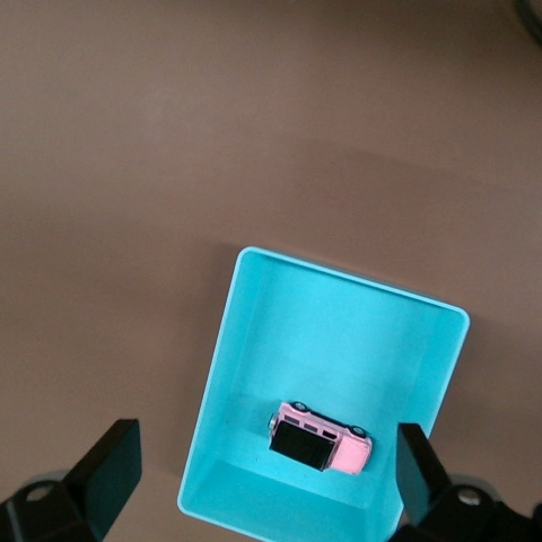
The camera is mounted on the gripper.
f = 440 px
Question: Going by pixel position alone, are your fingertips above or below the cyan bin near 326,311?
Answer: below

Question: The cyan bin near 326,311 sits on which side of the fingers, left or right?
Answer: right

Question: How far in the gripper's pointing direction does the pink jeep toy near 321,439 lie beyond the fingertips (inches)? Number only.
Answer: 12.7

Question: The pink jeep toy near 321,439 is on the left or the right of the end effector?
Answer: right

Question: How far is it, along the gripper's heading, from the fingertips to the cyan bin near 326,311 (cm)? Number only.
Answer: 36.9

